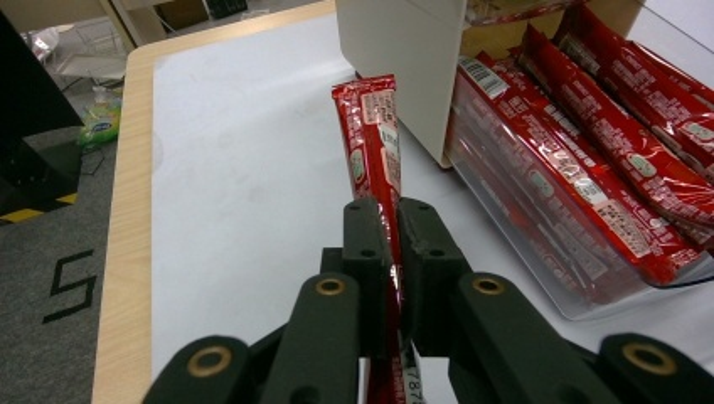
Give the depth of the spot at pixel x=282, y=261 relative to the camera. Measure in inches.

8.4 in

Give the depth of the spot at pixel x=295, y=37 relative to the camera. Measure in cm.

38.7 cm

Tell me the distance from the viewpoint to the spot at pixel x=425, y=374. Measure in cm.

16.7 cm

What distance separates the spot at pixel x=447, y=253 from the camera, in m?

0.077 m

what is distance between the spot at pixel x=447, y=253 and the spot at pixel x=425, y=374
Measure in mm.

113 mm

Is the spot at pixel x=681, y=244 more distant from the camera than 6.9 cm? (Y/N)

Y

